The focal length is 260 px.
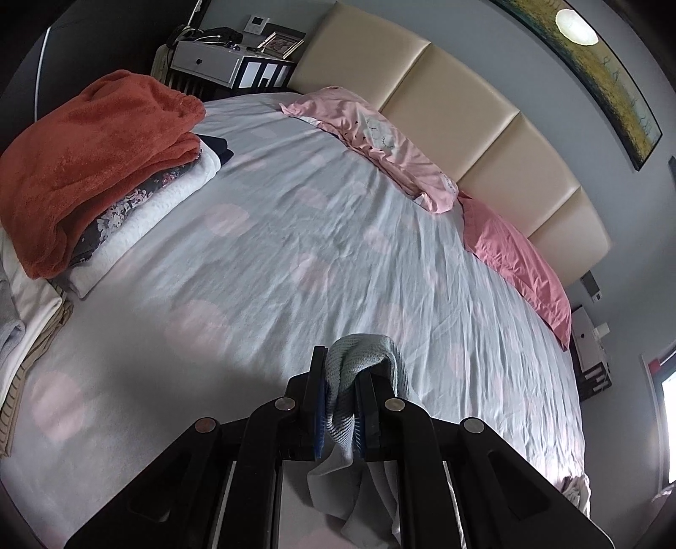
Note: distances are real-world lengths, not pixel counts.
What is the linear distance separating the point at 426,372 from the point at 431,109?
102.5 centimetres

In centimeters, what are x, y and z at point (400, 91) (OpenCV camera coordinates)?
(26.1, -81.7, 83.9)

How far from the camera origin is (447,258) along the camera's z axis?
614mm

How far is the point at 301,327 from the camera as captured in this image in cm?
30.9

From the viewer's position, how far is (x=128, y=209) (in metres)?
0.21

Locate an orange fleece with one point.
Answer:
(93, 160)

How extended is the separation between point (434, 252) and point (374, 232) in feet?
0.62

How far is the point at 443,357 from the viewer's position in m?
0.40

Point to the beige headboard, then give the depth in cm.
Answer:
(465, 110), 79.6 cm

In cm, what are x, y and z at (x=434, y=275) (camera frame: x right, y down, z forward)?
(20.6, -2.4, 53.3)

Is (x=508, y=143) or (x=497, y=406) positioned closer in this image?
(x=497, y=406)

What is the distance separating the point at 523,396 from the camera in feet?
1.50

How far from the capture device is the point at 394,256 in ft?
1.63

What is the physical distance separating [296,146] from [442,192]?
0.50 m

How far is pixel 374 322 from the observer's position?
1.219 feet

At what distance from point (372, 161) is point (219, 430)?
821 millimetres

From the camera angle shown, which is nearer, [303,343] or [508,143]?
[303,343]

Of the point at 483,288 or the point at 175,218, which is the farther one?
the point at 483,288

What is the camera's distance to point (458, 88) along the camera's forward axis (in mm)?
744

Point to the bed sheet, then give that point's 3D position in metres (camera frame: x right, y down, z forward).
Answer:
[296,236], at (-0.065, -0.077, 0.396)
